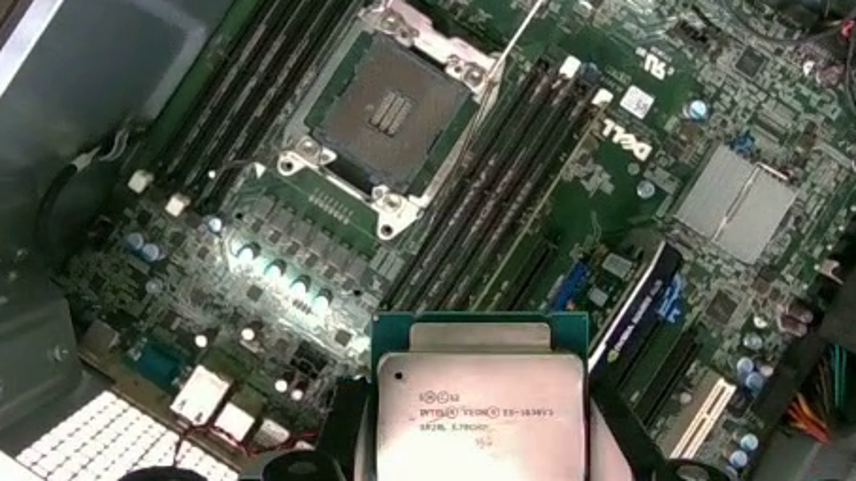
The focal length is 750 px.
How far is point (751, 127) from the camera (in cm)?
35.6
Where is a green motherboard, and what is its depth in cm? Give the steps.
Position in the image: (462, 100)
Edge pixels: (208, 45), (758, 395)
Size in pixels = sqrt((758 - 208)^2 + (395 - 45)^2) = 652 px
Actual size ≈ 30.8 cm
Depth = focal length * actual size / size in pixels = 750 * 30.8 / 652 = 35.4 cm
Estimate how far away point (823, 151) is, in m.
0.356
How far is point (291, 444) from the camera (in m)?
0.336
